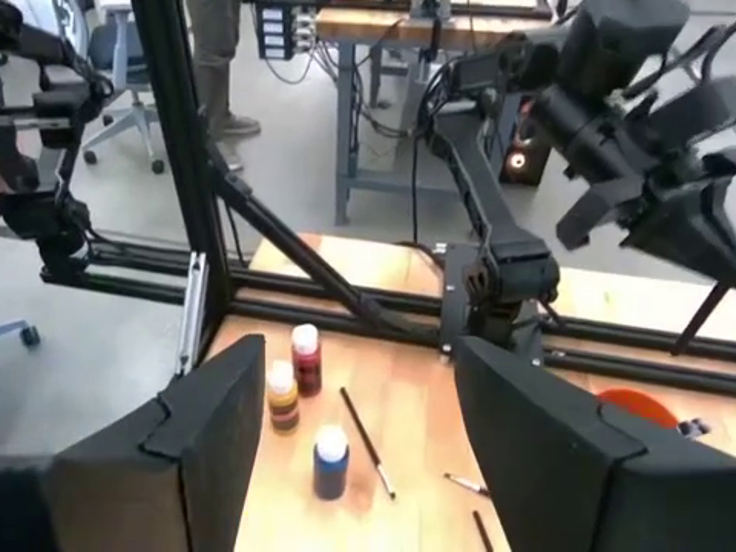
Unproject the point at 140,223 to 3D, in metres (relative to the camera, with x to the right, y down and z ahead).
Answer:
(-0.999, -0.232, 2.092)

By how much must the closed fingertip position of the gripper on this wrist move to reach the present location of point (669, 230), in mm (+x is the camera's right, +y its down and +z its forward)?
(216, -50, 268)

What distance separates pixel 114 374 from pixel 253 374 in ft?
5.54

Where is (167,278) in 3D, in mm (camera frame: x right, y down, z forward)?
(-297, 3, 712)

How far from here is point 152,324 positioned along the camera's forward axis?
1704mm

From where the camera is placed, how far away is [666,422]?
1.589 feet

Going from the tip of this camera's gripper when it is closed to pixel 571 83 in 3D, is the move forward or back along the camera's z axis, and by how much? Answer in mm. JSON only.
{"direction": "forward", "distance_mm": 285}

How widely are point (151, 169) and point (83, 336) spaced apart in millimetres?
1062

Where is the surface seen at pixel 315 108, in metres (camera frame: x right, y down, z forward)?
(-0.314, -0.984, 2.889)

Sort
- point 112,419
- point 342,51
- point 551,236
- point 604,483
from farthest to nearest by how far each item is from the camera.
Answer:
1. point 551,236
2. point 342,51
3. point 112,419
4. point 604,483

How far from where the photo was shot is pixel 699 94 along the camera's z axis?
348 mm

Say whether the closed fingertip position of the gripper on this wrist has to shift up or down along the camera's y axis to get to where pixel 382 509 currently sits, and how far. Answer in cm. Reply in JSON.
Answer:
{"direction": "down", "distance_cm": 21.8}

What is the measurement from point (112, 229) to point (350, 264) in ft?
5.59

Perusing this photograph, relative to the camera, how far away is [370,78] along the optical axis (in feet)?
9.53

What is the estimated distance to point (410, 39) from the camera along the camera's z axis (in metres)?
1.59

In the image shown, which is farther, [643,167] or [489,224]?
[489,224]

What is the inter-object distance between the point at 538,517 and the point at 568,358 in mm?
605

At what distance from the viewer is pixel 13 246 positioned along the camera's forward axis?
1.96m

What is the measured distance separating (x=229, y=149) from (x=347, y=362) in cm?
217.5

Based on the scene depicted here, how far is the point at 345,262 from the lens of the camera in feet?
2.50

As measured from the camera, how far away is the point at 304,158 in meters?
2.50

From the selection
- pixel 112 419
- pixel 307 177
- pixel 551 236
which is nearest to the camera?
pixel 112 419

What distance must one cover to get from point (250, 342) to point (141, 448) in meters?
0.04

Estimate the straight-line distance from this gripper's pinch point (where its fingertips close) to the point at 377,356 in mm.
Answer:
538

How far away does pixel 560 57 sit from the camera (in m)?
0.40

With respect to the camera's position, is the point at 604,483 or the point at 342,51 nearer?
the point at 604,483

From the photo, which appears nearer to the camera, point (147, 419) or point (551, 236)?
point (147, 419)
